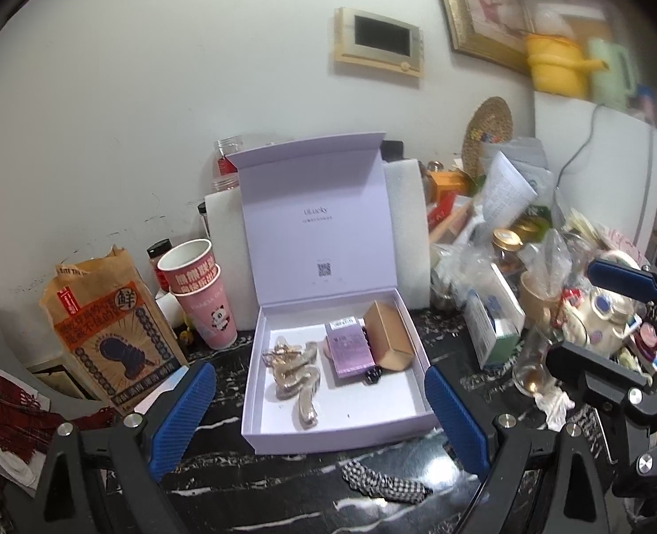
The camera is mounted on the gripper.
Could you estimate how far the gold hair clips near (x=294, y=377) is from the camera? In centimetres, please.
32.7 cm
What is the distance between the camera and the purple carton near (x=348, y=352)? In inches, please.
13.9 in
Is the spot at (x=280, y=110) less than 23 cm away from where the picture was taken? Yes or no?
no
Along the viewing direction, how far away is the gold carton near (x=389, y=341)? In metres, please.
0.338 m
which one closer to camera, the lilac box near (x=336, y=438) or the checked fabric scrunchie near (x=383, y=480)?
the checked fabric scrunchie
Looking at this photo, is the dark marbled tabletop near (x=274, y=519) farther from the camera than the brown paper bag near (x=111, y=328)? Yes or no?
no
